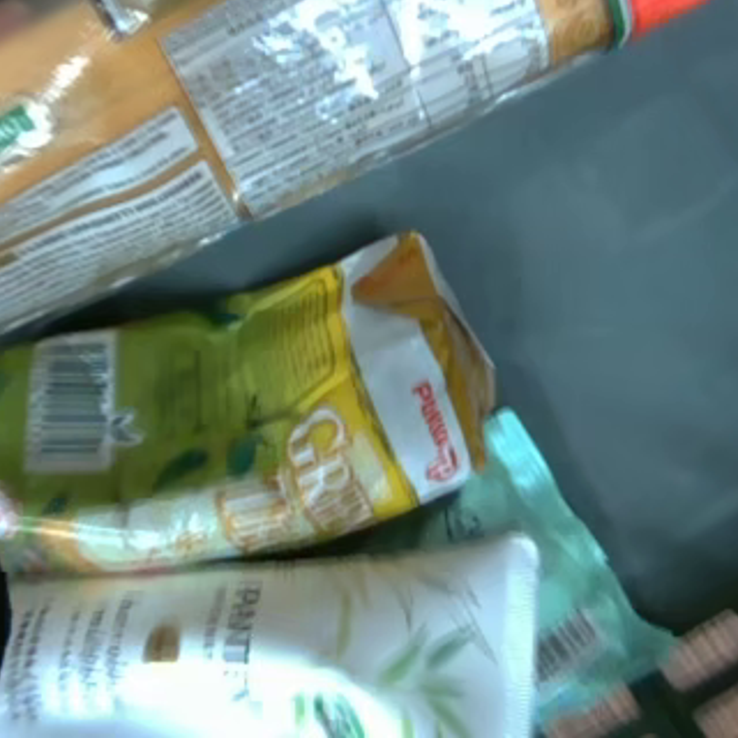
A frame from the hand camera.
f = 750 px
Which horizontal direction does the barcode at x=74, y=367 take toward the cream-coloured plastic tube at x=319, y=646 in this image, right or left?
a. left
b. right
b
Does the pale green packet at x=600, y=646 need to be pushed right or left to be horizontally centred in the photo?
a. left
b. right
a
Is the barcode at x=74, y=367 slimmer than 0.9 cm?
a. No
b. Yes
a
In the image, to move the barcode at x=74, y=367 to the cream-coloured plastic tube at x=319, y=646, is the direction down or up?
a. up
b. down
b
